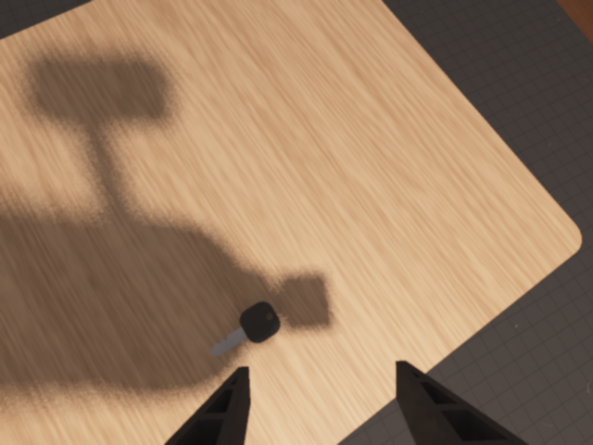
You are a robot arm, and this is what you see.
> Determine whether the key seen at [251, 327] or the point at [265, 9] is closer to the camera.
the key seen at [251, 327]
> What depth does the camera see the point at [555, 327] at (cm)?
25 cm
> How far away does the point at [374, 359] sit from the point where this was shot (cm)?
24 cm
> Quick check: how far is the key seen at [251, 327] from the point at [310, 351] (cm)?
4 cm
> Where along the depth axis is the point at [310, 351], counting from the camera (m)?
0.24 m
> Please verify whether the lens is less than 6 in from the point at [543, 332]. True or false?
false
